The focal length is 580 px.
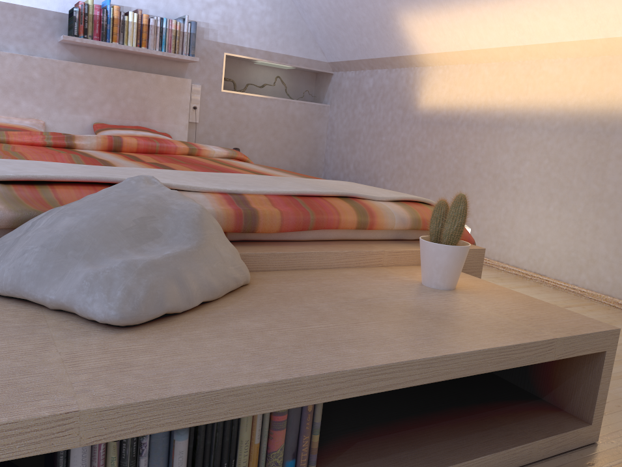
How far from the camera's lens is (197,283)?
1230 millimetres

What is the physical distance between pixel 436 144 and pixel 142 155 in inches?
79.1

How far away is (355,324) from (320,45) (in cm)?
407

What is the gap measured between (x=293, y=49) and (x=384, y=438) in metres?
4.08

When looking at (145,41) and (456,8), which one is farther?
(145,41)

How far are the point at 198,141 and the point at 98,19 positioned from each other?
3.70ft

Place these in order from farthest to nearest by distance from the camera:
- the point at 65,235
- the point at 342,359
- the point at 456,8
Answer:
the point at 456,8, the point at 65,235, the point at 342,359

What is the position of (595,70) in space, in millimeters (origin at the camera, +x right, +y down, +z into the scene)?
(1467, -843, 2949)

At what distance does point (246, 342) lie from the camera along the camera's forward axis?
3.51 ft

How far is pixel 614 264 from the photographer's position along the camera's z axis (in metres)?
2.87

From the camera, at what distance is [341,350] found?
1.08 metres

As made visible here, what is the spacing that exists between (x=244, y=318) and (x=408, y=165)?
3.20 meters

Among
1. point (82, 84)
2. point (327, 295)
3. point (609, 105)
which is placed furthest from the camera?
point (82, 84)

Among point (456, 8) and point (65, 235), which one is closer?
point (65, 235)

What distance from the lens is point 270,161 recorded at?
4.92 meters

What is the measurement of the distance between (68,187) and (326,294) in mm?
731

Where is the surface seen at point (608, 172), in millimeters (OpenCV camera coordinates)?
(1503, -306, 2891)

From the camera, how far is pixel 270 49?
186 inches

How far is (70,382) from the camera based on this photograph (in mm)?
844

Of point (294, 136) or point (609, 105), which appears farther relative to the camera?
point (294, 136)

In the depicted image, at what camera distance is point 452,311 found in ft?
4.64

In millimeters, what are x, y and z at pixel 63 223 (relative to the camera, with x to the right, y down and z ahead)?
(-530, -22, 1246)

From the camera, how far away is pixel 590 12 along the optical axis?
279cm
